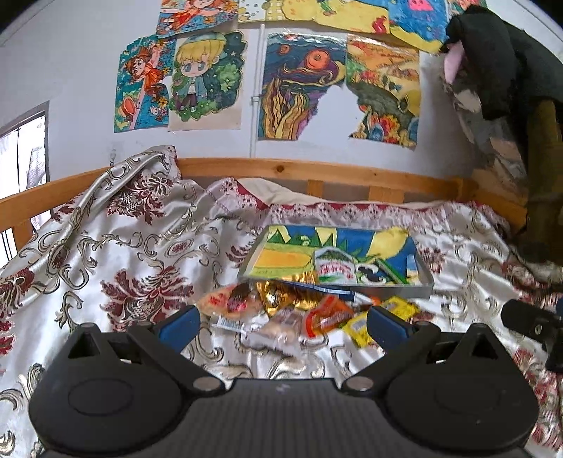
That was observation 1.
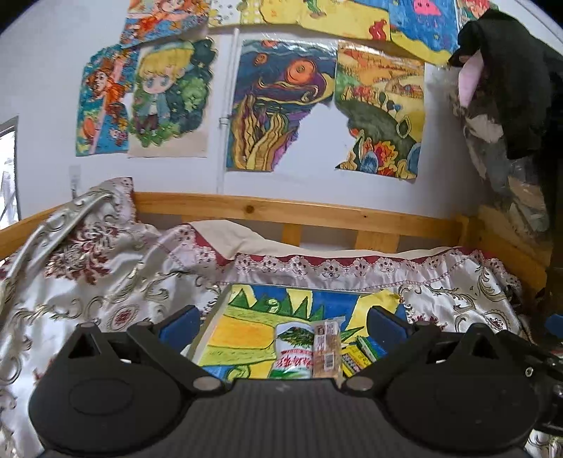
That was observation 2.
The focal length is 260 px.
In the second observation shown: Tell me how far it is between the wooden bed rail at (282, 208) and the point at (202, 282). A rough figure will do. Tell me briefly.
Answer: They're about 26 cm apart.
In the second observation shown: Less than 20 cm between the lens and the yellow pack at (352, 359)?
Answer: no
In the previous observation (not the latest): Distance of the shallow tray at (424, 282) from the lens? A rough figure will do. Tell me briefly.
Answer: It's about 44 cm away.
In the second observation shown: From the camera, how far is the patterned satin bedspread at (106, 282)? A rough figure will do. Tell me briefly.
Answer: 43 cm from the camera.
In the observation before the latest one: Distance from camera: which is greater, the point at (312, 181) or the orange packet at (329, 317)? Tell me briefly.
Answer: The point at (312, 181).
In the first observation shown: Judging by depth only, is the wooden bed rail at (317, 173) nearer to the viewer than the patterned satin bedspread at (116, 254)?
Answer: no
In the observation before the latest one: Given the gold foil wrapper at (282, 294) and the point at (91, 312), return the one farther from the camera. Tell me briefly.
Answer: It would be the gold foil wrapper at (282, 294).
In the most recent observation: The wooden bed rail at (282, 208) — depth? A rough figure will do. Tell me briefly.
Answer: 63 cm from the camera.
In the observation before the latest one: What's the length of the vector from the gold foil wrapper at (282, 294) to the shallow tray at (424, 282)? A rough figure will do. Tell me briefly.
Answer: approx 27 cm
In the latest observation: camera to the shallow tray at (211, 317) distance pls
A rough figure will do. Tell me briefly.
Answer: I'd estimate 46 cm.
